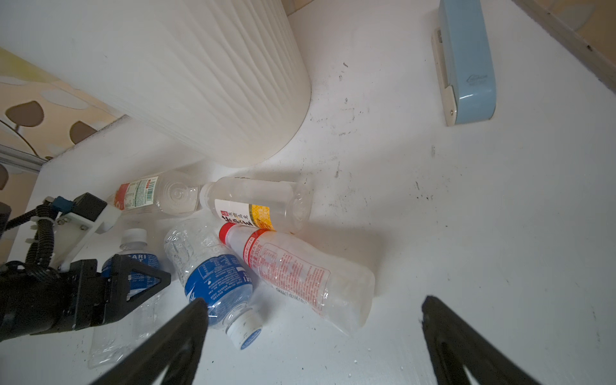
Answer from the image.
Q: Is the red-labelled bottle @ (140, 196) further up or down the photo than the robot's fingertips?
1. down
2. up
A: 2. up
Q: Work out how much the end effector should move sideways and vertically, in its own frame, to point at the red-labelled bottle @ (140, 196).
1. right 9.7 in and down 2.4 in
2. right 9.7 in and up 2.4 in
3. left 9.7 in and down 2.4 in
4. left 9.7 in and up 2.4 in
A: 3. left 9.7 in and down 2.4 in
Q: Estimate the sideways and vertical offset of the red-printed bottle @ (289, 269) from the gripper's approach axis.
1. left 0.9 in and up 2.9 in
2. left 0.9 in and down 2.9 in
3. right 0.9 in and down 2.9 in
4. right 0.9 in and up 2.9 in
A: 2. left 0.9 in and down 2.9 in
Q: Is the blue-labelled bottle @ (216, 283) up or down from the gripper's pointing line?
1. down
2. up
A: 1. down
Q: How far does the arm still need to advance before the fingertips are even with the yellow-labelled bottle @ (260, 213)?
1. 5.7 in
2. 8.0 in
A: 1. 5.7 in
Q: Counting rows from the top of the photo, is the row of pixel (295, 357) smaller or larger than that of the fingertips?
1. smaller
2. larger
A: 2. larger
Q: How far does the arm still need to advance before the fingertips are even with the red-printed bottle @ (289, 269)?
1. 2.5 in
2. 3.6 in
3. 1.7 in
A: 2. 3.6 in
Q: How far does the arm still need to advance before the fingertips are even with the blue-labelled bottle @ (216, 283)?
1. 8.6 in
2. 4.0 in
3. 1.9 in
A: 2. 4.0 in
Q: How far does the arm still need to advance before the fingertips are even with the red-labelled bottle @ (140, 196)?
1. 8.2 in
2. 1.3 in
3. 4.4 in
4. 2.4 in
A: 1. 8.2 in
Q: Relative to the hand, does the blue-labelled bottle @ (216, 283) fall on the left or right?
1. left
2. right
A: 1. left
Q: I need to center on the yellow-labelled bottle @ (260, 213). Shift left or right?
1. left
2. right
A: 1. left
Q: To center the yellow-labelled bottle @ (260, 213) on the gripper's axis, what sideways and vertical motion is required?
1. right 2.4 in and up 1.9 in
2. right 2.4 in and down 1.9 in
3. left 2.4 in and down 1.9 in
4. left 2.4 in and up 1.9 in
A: 3. left 2.4 in and down 1.9 in
